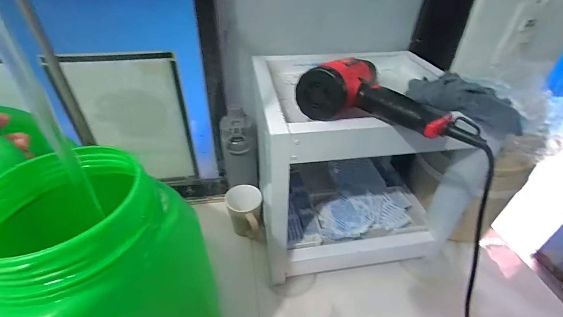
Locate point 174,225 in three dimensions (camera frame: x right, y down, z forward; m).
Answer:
(-0.088, 0.055, 0.238)

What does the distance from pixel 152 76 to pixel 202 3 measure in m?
0.18

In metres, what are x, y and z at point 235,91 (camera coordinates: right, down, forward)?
(-0.100, -0.145, 0.625)

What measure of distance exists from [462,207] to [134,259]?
530mm

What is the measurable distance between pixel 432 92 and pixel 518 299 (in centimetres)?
48.5

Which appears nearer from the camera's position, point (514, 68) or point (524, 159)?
point (524, 159)

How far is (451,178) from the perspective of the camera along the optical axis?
1.697 ft

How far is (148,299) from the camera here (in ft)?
0.79

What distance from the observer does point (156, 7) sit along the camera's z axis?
0.49 m

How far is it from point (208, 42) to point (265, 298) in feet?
1.66

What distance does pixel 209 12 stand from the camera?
1.736ft

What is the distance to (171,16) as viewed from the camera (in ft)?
1.65

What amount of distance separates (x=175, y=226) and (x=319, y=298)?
0.43m

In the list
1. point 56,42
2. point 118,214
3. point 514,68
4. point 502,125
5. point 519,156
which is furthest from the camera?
point 514,68

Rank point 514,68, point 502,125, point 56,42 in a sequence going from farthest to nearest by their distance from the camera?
point 514,68, point 56,42, point 502,125

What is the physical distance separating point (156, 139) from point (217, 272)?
0.33 meters

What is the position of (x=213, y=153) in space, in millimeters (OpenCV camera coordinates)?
(-161, -12, 685)

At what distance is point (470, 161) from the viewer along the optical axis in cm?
47.4

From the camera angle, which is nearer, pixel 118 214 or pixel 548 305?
pixel 118 214

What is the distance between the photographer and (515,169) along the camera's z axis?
1.760 feet

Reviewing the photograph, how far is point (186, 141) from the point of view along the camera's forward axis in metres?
0.69

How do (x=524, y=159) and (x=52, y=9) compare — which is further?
(x=524, y=159)

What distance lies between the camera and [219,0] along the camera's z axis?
54.4 cm
